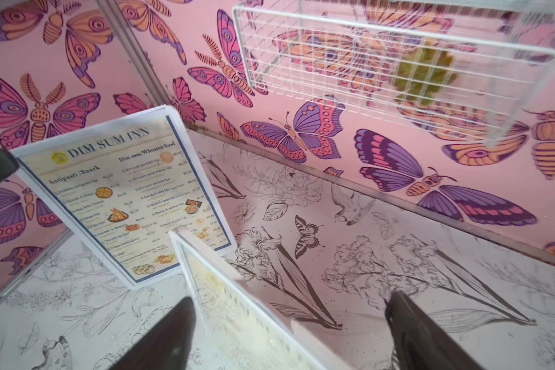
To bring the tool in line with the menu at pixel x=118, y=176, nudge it left.
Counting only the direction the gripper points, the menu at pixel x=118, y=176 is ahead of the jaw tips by 25.8 cm.
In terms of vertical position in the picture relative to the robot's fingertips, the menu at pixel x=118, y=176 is further up.
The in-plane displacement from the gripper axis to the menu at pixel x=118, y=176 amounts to 27.9 cm left and 6.7 cm down.
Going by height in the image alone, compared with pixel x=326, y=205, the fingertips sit lower.
